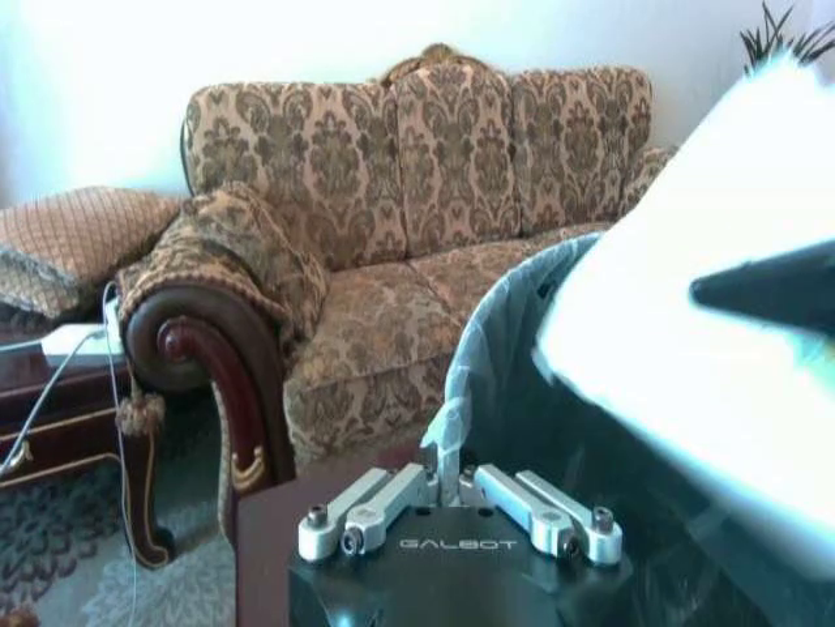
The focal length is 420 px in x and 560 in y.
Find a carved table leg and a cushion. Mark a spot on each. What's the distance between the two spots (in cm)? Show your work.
Carved table leg: at (151, 541), depth ~ 119.7 cm
Cushion: at (65, 242), depth ~ 119.1 cm
Difference across the image ~ 67.9 cm
Depth difference = 119.7 - 119.1 = 0.6 cm
Distance = sqrt(difference across the image**2 + depth difference**2) = sqrt(67.9**2 + 0.6**2) = 67.9 cm
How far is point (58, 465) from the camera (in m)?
1.057
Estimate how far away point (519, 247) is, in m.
1.771
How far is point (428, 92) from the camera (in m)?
1.718
